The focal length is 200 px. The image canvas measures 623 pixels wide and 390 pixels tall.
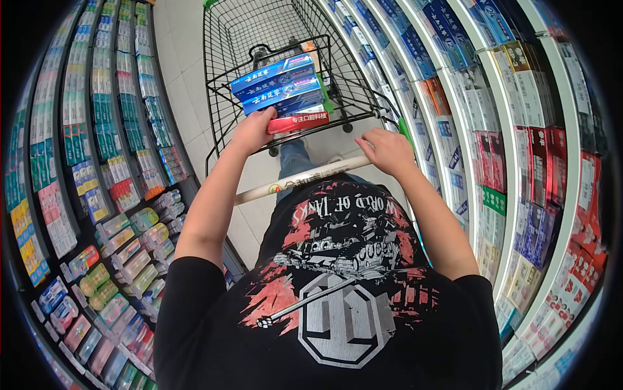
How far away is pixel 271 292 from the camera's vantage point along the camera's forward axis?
0.198 metres

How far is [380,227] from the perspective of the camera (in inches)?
11.50

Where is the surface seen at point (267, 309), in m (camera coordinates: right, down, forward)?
(-0.044, 0.109, 0.181)

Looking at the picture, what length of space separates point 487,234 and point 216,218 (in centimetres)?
88.0

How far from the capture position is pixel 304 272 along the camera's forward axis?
0.229 meters

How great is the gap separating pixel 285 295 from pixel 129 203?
1.084m

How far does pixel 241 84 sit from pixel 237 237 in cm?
129.8

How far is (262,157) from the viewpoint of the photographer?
126.0cm

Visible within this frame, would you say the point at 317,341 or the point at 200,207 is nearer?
the point at 317,341

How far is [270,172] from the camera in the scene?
1.260 metres

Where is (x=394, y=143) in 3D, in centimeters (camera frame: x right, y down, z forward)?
(17.2, -12.0, 37.0)

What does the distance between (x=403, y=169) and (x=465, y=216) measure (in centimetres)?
58.3

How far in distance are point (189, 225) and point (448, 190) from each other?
3.231 ft

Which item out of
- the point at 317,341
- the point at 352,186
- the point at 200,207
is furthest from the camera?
the point at 352,186

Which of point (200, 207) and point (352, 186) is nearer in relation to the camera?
point (200, 207)

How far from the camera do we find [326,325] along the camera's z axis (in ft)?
0.565

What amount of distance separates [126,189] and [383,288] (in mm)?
1203

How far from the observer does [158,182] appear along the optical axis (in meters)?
1.019

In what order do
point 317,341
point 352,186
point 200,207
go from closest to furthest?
point 317,341, point 200,207, point 352,186

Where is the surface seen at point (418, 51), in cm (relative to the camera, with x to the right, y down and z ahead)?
(41.3, -57.5, 51.0)

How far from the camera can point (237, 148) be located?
1.290ft

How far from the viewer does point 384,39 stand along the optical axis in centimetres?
66.4
